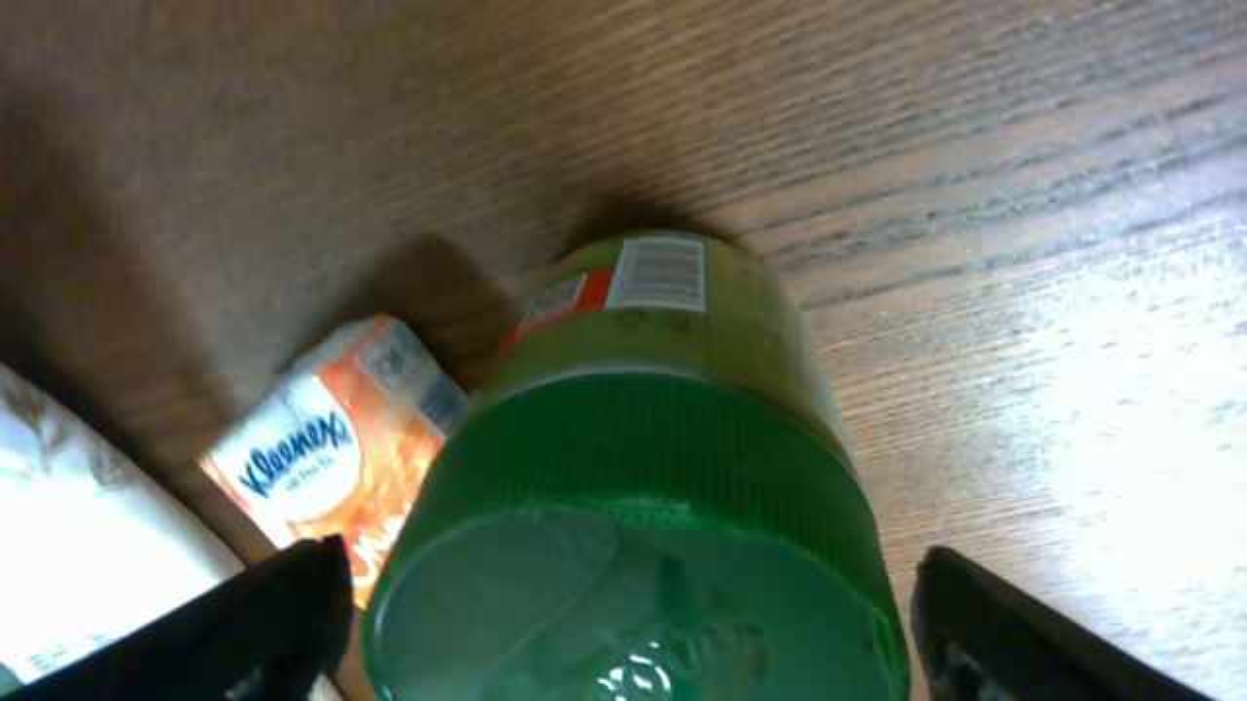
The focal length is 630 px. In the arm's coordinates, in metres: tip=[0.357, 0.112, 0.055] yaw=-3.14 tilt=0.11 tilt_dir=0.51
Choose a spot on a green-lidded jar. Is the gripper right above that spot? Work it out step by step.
Green-lidded jar: pixel (638, 561)
Spot straight below the gripper: (645, 367)
Offset right in the image ≈ 0.004 m
Offset up in the image ≈ 0.025 m, after correcting for the viewing angle (in raw pixels, the point is below the landing spot)
Image right, in the arm's axes = (cos(yaw), sin(yaw)) = (cos(-3.14), sin(-3.14)) = (-1.000, -0.002)
Image up, in the arm's axes = (-sin(yaw), cos(yaw)) = (0.002, -1.000)
Move = offset right × image right + offset up × image up = 0.004 × (-1.000, -0.002) + 0.025 × (0.002, -1.000) = (-0.004, -0.025) m
New position = tip + move = (0.357, 0.112) + (-0.004, -0.025) = (0.353, 0.087) m
Length of the move = √((-0.004)² + (-0.025)²) = 0.025 m
Lined up (within 0.02 m)? 0.025 ≥ 0.02, so no
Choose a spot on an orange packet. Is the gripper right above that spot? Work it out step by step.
Orange packet: pixel (322, 460)
Spot straight below the gripper: (645, 367)
Offset right in the image ≈ -0.071 m
Offset up in the image ≈ -0.014 m
Image right, in the arm's axes = (cos(yaw), sin(yaw)) = (cos(-3.14), sin(-3.14)) = (-1.000, -0.002)
Image up, in the arm's axes = (-sin(yaw), cos(yaw)) = (0.002, -1.000)
Move = offset right × image right + offset up × image up = -0.071 × (-1.000, -0.002) + (-0.014) × (0.002, -1.000) = (0.071, 0.014) m
New position = tip + move = (0.357, 0.112) + (0.071, 0.014) = (0.428, 0.126) m
Length of the move = √(0.071² + 0.014²) = 0.072 m
Lined up (within 0.02 m)? 0.072 ≥ 0.02, so no
